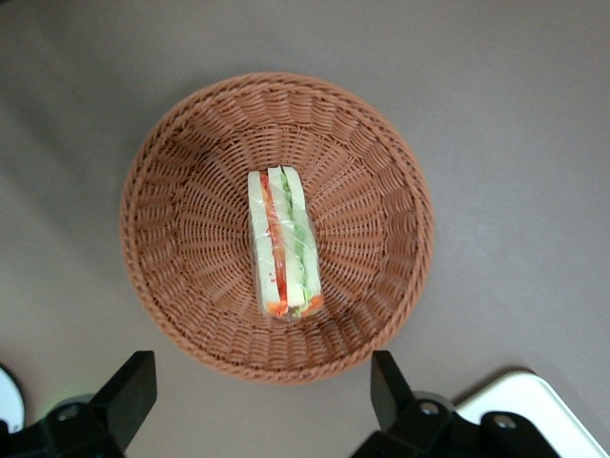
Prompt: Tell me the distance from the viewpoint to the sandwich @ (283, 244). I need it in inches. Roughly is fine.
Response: about 12 inches

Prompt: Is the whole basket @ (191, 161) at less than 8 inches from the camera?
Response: no

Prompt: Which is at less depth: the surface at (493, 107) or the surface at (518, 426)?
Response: the surface at (518, 426)

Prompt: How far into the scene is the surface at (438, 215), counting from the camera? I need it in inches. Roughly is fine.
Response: about 15 inches

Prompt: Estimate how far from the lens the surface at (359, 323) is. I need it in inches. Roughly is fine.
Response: about 15 inches

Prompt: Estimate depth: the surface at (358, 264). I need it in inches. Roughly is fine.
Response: about 15 inches

